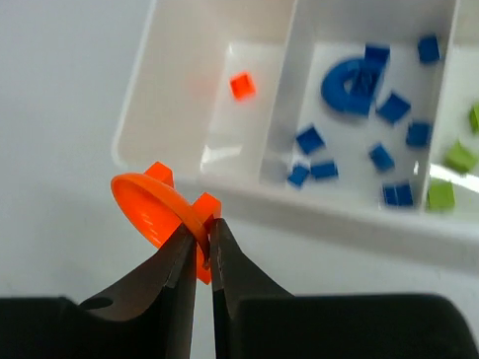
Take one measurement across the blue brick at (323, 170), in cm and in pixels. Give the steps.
Physical span ≈ 1.6 cm
Edges: (311, 172), (336, 168)
Apparent span = √((336 - 311)² + (172 - 168)²) = 25 px
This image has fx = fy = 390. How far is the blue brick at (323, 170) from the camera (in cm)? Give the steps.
Distance = focal length × physical span / apparent span = 390 × 1.6 / 25 = 25.0 cm
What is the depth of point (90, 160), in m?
0.37
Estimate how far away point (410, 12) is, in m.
0.24
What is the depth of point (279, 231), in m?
0.28
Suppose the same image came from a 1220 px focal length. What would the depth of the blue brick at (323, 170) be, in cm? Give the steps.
Distance = focal length × physical span / apparent span = 1220 × 1.6 / 25 = 78.1 cm
